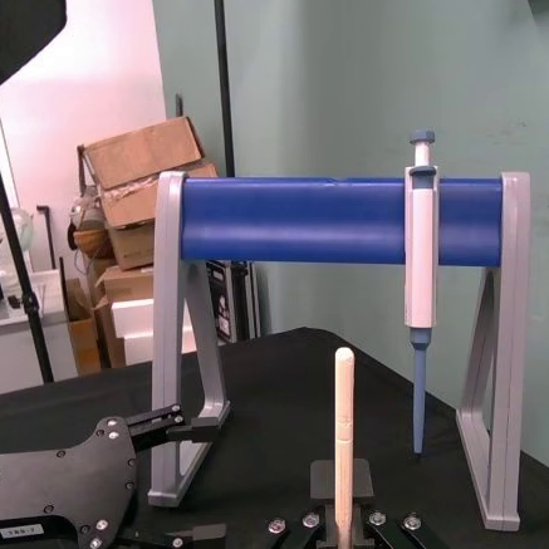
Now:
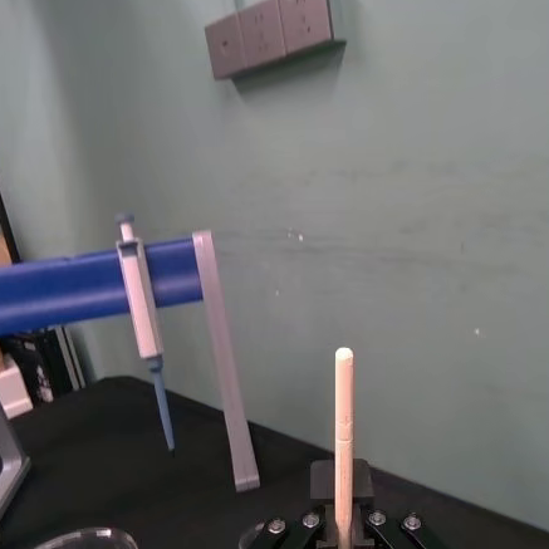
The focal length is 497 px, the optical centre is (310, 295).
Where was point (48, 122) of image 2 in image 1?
[280, 50]
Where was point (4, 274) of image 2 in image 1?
[260, 187]
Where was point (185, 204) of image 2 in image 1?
hidden
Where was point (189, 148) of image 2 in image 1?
[441, 84]
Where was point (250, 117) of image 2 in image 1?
[542, 46]
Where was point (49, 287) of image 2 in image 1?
[309, 212]
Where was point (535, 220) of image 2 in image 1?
out of view
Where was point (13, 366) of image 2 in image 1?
hidden
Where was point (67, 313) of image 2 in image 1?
[321, 249]
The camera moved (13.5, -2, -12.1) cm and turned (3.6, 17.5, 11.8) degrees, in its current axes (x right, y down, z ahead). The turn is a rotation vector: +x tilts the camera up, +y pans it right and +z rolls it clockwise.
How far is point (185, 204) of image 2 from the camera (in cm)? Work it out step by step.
In image 1: hidden, so can't triangulate
Depth by eye ≈ 107.4 cm
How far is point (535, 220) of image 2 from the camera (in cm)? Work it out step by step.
In image 1: out of view, so can't triangulate
Depth by eye ≈ 62.3 cm
